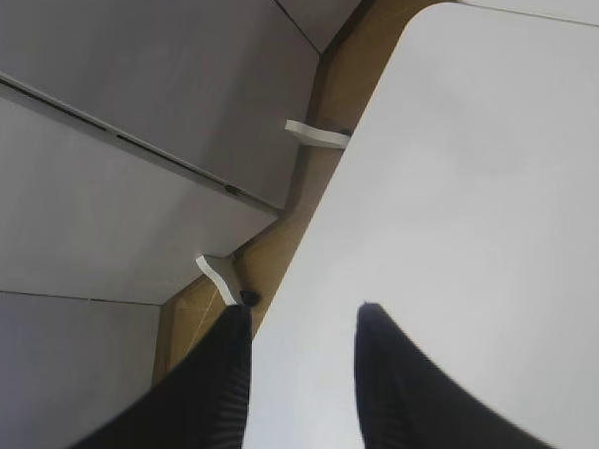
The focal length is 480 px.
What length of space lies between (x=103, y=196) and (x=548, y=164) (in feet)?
2.32

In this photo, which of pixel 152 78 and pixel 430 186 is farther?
pixel 152 78

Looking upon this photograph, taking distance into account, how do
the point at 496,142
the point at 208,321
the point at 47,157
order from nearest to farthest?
the point at 496,142 < the point at 47,157 < the point at 208,321

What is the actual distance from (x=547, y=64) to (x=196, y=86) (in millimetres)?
657

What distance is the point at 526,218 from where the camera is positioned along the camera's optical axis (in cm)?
32.6

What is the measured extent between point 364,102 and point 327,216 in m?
0.82

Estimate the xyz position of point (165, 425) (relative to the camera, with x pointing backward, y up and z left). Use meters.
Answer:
(-0.070, -0.029, 0.019)

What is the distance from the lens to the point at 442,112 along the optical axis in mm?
370

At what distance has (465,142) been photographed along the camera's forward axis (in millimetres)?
357

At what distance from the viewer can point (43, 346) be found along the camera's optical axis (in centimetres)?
100.3

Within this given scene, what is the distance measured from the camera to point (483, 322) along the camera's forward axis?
324 mm

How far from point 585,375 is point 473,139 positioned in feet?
0.55

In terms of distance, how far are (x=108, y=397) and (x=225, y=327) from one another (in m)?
1.16

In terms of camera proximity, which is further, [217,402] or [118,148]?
[118,148]

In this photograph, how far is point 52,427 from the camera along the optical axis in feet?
3.30

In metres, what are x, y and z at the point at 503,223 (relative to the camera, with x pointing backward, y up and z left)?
(-0.332, 0.001, -0.138)

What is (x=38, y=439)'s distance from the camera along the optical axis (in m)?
0.98

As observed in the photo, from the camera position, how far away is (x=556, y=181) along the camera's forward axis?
1.059ft

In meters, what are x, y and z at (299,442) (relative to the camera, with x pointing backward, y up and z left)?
(-0.364, -0.160, 0.000)

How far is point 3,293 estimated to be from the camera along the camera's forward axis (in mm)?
940

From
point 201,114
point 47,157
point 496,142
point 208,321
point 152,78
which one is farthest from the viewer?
point 208,321

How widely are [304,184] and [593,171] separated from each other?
88.2cm

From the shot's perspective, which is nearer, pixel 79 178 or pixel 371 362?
pixel 371 362
